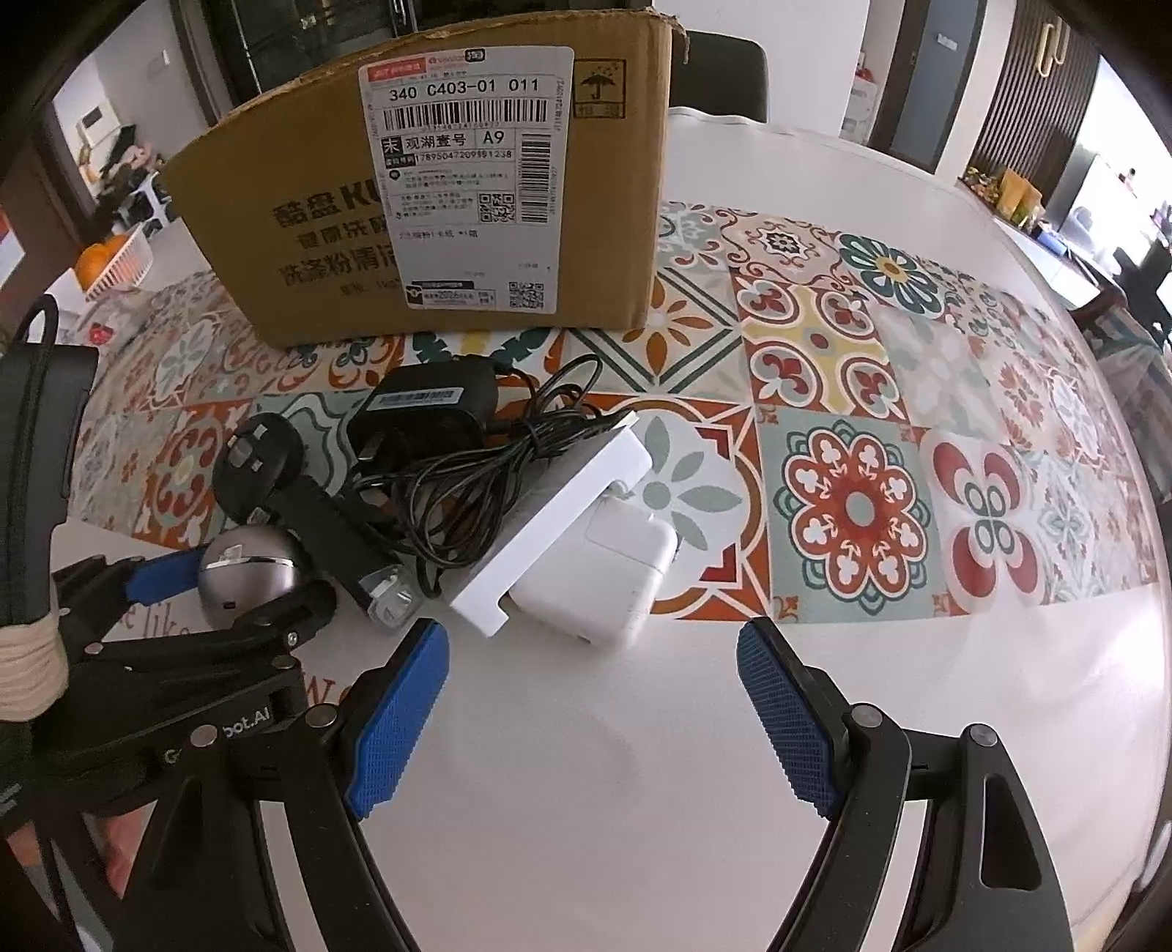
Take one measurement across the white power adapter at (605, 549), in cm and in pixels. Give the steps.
True span ≈ 4.5 cm
Opposite edges: (563, 632), (630, 503)
Apparent span = √((630 - 563)² + (632 - 503)²) = 145 px
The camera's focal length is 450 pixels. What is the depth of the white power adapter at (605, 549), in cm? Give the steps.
Distance from the camera = focal length · true span / apparent span = 450 · 4.5 / 145 = 14.0 cm
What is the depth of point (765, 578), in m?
0.16
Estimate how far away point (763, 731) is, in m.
0.14
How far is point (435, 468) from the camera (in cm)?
14.6
